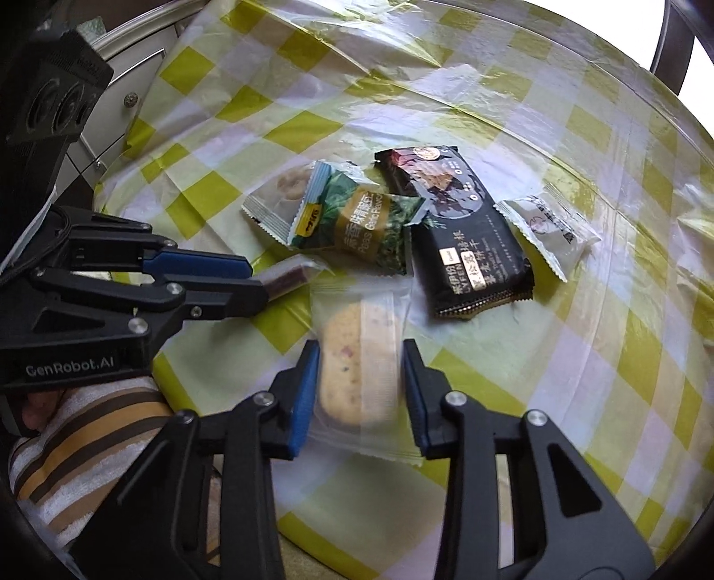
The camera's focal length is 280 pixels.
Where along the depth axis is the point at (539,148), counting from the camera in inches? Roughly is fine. 8 inches
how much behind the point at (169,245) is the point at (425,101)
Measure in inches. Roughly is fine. 5 inches
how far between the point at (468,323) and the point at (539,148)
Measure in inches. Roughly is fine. 8 inches
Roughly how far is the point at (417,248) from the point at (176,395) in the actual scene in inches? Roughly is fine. 6 inches
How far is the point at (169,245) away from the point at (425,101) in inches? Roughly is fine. 10 inches
